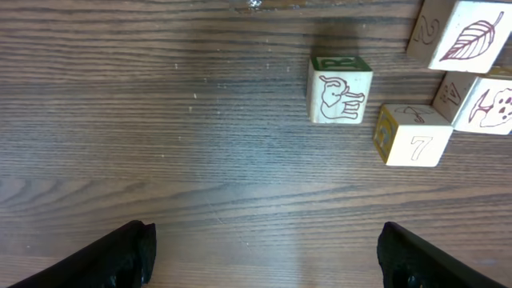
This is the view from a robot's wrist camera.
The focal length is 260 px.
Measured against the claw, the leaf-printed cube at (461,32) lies right.
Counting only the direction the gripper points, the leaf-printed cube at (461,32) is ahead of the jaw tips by six centimetres.
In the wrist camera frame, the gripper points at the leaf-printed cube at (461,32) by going up.
